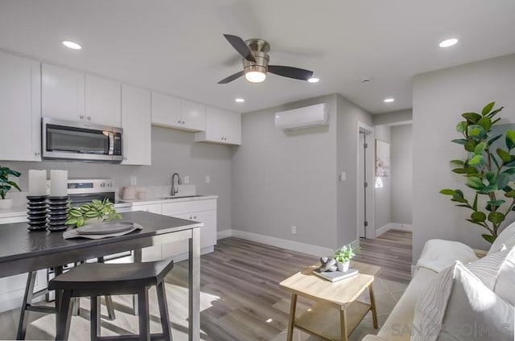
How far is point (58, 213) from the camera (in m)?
1.420
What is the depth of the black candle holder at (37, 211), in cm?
143.8
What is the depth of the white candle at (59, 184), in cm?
142.4
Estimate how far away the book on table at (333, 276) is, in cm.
182.9
